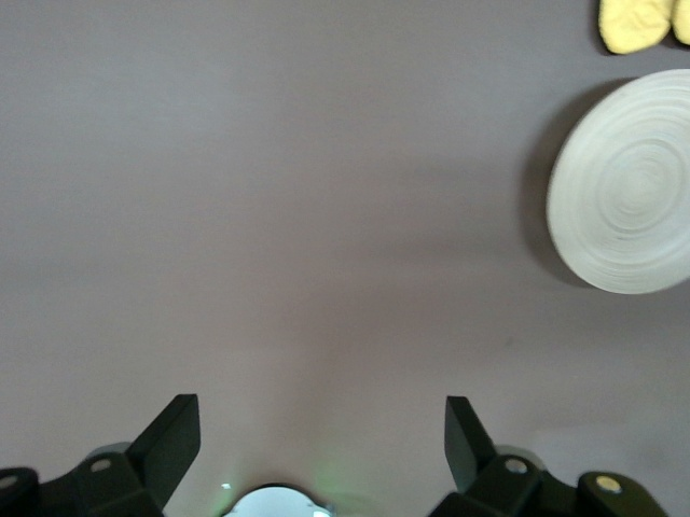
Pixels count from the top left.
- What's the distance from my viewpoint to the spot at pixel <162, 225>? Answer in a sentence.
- The estimated depth of the spot at pixel <162, 225> from the camera is 54.9 centimeters.
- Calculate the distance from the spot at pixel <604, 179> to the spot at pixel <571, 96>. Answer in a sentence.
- Measured point to point, the spot at pixel <604, 179> and the spot at pixel <571, 96> are 12.2 centimeters apart.
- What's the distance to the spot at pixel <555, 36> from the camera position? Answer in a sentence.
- The range from the camera to the spot at pixel <555, 36> is 52.6 centimeters.
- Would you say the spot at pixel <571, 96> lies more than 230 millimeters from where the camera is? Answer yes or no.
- Yes
